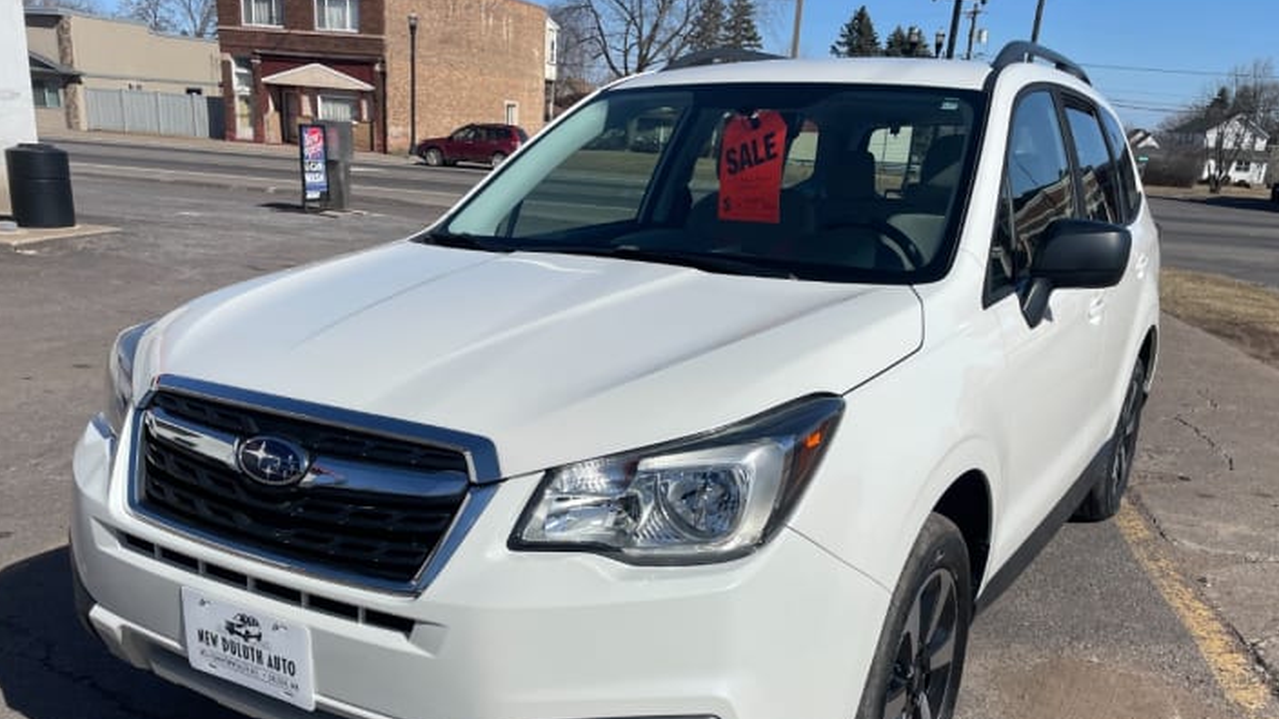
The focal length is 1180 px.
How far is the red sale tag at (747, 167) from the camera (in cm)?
361.5
